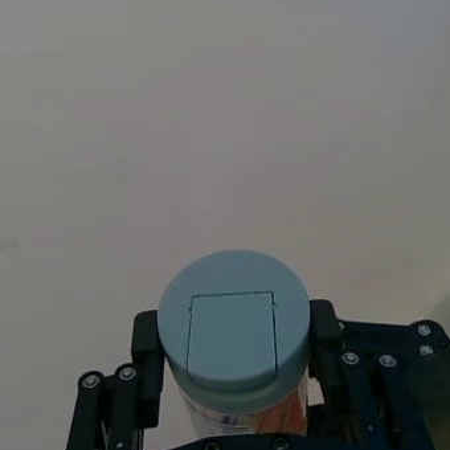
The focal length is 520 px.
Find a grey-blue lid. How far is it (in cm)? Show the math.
Pixel: (233, 311)
Endpoints: (233, 250), (233, 413)
Apparent size = 413 - 250 = 163 px
True size ≈ 5.4 cm
Distance = focal length * true size / apparent size = 520 * 5.4 / 163 = 17.2 cm
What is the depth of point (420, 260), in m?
0.57
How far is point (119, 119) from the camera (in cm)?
41.5
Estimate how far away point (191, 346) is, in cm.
17.2
